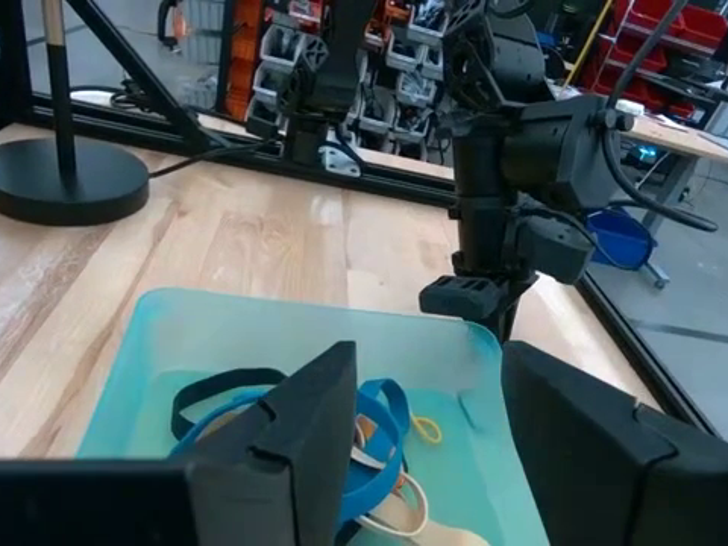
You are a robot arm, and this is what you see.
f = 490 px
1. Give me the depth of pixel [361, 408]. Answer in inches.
12.3 inches
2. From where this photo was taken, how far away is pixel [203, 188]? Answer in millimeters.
602 millimeters
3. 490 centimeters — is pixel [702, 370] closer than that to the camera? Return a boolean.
true
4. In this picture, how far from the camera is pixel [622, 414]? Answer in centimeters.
6.9 centimeters
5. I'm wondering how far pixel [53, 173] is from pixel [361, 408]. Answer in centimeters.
40.4 centimeters
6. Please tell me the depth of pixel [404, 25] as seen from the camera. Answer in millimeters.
2009 millimeters
